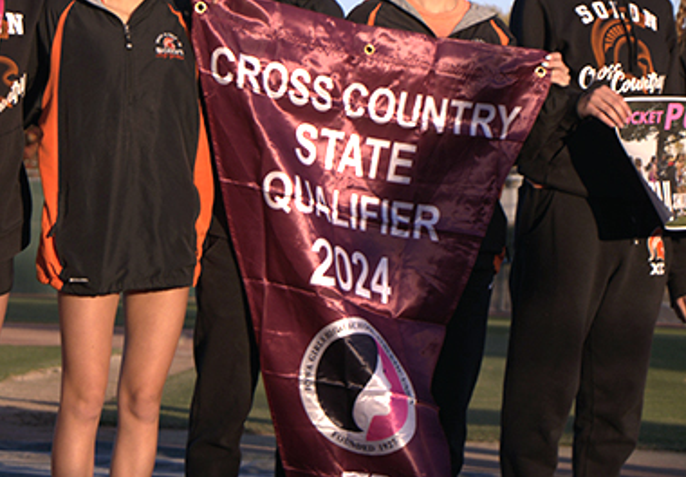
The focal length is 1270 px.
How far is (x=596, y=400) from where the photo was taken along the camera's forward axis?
14.8 ft

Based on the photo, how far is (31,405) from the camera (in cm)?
1189

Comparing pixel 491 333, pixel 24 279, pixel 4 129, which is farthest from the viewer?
pixel 24 279

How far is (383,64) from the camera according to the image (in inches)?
165

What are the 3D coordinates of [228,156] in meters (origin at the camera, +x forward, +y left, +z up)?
(4.15, 0.38, 0.27)

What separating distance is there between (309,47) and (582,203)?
1092mm

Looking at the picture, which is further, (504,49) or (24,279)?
(24,279)

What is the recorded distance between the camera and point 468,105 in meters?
4.25

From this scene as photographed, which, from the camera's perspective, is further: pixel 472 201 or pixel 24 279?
pixel 24 279

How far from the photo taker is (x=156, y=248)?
3.98 meters

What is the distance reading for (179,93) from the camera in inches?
161

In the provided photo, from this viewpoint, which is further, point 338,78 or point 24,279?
point 24,279

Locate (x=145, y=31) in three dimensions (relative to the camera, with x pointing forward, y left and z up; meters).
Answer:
(4.05, 0.64, 0.67)

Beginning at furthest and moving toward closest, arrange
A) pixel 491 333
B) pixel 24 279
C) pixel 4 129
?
pixel 24 279 → pixel 491 333 → pixel 4 129

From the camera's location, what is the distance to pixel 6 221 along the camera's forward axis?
396cm

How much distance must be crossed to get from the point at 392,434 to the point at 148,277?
921mm

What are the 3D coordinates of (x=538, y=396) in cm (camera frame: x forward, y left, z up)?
(442, -67, -54)

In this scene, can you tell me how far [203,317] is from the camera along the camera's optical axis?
165 inches

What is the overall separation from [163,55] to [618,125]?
5.00ft

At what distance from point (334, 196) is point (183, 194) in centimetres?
50

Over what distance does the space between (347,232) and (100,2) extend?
42.9 inches

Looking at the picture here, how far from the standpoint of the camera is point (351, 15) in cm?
434

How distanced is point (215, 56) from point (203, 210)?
1.67ft
